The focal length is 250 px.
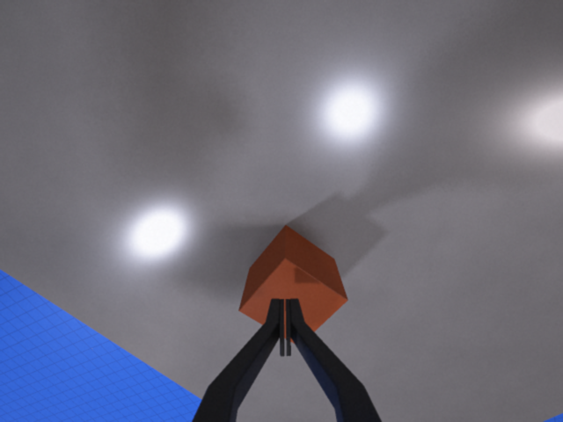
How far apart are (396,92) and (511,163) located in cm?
9.3

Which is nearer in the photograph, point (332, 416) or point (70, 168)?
point (70, 168)

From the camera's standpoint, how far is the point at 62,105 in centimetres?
15.9

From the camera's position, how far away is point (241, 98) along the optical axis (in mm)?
155

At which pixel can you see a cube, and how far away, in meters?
(294, 278), 0.144 meters

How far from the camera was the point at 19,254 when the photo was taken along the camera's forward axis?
19.9 cm

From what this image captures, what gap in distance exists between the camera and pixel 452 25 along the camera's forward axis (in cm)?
13.9

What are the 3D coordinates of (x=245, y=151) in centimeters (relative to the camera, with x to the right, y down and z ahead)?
(-2.4, -4.0, 16.6)

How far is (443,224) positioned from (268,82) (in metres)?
0.16

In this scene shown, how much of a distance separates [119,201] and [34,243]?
3.27 inches

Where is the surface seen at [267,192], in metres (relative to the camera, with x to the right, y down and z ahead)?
(-0.010, -0.013, 0.176)

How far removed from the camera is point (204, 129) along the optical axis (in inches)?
6.38

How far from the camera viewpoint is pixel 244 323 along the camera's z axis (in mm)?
218

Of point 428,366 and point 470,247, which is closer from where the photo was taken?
point 470,247

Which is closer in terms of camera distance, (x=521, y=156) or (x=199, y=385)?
(x=521, y=156)

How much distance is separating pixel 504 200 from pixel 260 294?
179 mm

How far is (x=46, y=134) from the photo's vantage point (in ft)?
0.54

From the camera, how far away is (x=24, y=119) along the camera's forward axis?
162mm
